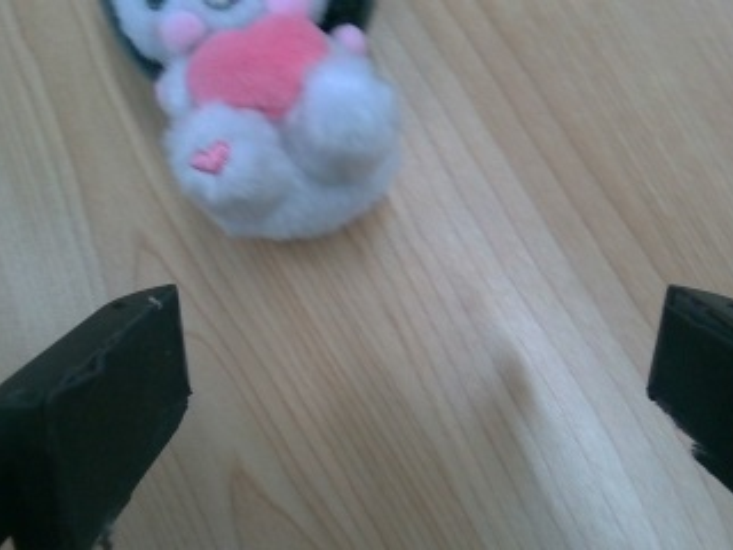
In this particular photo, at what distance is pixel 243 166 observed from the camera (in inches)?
4.09

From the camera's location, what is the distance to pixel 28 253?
5.89 inches

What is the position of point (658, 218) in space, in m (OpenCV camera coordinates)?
(0.088, -0.017, 0.149)

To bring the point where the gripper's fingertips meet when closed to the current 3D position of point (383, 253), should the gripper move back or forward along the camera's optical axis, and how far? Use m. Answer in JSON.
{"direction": "forward", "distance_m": 0.035}

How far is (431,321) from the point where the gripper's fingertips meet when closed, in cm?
3.2

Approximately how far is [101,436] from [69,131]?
0.13 m

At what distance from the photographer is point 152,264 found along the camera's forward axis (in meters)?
0.15

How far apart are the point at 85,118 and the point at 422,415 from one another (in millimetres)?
140

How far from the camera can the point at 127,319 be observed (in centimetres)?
7.3

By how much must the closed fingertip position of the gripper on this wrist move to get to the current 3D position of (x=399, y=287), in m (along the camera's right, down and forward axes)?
(-0.001, -0.003, 0.033)

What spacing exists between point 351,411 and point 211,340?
4.5cm

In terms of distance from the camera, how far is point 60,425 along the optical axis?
5.8 cm

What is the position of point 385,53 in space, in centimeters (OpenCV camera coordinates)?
(0.6, -7.3, 16.4)

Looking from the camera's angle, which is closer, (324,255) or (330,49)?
(330,49)

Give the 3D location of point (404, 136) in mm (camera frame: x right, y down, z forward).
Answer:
(12, -44, 156)

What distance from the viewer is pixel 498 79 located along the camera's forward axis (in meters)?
0.16

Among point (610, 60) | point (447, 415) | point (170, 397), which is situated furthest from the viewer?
point (610, 60)

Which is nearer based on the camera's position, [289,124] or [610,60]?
[289,124]

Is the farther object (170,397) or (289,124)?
(289,124)

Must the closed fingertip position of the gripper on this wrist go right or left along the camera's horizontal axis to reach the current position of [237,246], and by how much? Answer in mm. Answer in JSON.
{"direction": "left", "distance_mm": 49}

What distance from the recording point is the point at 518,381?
0.453 ft

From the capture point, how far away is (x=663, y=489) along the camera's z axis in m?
0.13

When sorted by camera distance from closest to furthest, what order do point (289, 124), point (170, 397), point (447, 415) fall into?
point (170, 397), point (289, 124), point (447, 415)

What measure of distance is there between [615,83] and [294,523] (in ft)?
0.54

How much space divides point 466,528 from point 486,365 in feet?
0.14

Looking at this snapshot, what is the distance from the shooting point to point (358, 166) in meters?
0.11

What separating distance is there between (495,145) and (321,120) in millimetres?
70
